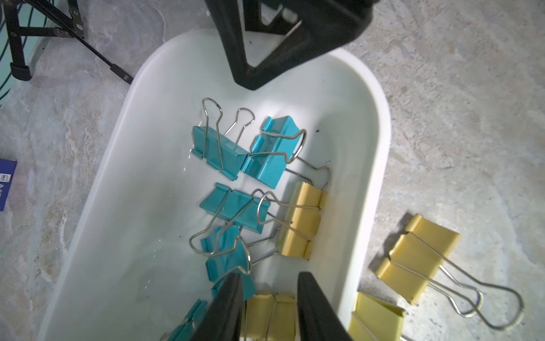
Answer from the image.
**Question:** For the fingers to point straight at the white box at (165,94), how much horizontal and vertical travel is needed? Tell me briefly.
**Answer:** That's 8.0 centimeters left and 7.3 centimeters up.

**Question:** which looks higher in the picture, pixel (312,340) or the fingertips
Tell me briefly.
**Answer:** In the picture, the fingertips appear higher than pixel (312,340).

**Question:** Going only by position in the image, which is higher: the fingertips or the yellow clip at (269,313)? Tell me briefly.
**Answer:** The fingertips are higher in the image.

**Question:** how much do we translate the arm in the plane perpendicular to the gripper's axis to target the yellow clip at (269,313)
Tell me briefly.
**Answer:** It needs 0.0 centimeters right and 6.3 centimeters down.

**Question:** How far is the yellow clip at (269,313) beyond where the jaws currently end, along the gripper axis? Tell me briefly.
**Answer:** 2.1 centimeters in the pointing direction.

